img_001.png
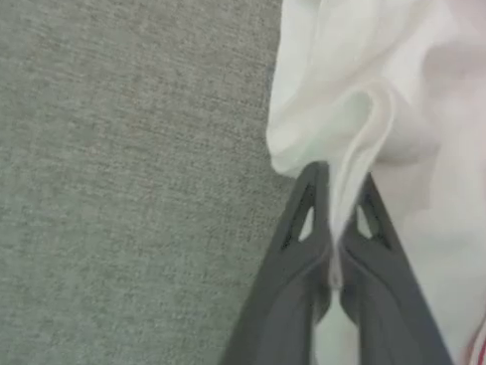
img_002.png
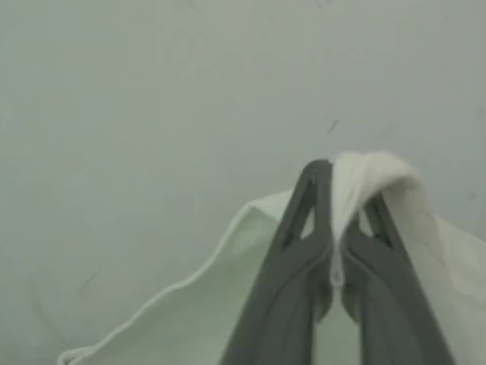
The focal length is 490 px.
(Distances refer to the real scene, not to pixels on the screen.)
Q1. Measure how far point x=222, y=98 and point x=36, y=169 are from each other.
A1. I get 0.132 meters.

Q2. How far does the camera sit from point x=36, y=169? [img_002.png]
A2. 0.368 meters from the camera.

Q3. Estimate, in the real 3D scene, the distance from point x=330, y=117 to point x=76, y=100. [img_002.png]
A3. Close to 0.175 meters.

